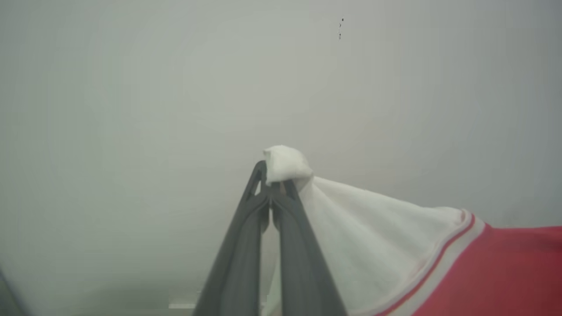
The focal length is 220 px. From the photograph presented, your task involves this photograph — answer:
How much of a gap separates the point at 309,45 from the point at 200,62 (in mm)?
222

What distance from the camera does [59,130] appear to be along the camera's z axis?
0.413 m

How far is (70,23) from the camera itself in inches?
14.96

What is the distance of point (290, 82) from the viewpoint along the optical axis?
1.485ft

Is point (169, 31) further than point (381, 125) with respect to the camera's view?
No

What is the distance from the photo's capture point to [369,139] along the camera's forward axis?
1.652 feet

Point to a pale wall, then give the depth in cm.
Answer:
(176,88), 42.5 cm

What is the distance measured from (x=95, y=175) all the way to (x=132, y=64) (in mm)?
243

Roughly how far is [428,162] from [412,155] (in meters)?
0.050

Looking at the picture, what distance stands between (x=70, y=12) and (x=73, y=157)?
27.9 centimetres

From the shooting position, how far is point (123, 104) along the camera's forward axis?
1.371 ft

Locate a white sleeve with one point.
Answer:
(351, 228)

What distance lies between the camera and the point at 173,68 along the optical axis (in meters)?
0.418

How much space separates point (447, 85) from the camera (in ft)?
1.614

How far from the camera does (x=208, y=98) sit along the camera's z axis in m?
0.436

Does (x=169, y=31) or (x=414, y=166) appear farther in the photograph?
(x=414, y=166)

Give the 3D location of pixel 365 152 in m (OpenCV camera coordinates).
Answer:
(0.205, 0.007, 0.511)

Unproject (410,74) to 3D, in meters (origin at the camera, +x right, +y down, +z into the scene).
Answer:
(0.294, -0.168, 0.479)
